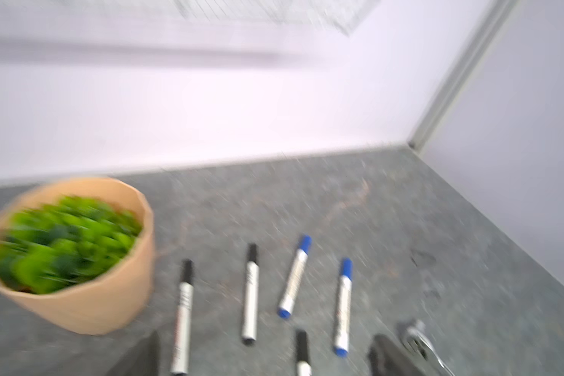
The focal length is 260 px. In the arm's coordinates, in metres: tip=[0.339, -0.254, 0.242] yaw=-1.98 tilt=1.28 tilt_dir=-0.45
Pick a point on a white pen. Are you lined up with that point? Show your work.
White pen: at (180, 357)
Going straight down, the gripper lands: below the image
Error right in the image: about -0.052 m
Error up in the image: about 0.068 m
Image right, in the arm's axes = (cos(yaw), sin(yaw)) = (cos(-1.98), sin(-1.98)) = (-0.398, -0.917)
Image up, in the arm's axes = (-sin(yaw), cos(yaw)) = (0.917, -0.398)
Move = error right * image right + error up * image up = -0.052 * (-0.398, -0.917) + 0.068 * (0.917, -0.398) = (0.083, 0.021) m
Target = tip + move = (0.339, -0.254) + (0.083, 0.021) = (0.422, -0.233) m
Distance to move = sqrt(0.083^2 + 0.021^2) = 0.086 m
Lined up (within 0.02 m)? 0.086 >= 0.02, so no
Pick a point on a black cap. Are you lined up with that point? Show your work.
Black cap: at (188, 261)
Going straight down, the gripper lands: below the image
Error right in the image: about -0.065 m
Error up in the image: about 0.185 m
Image right, in the arm's axes = (cos(yaw), sin(yaw)) = (cos(-1.98), sin(-1.98)) = (-0.398, -0.917)
Image up, in the arm's axes = (-sin(yaw), cos(yaw)) = (0.917, -0.398)
Move = error right * image right + error up * image up = -0.065 * (-0.398, -0.917) + 0.185 * (0.917, -0.398) = (0.196, -0.014) m
Target = tip + move = (0.339, -0.254) + (0.196, -0.014) = (0.535, -0.268) m
Distance to move = sqrt(0.196^2 + (-0.014)^2) = 0.196 m
Lined up (within 0.02 m)? 0.196 >= 0.02, so no
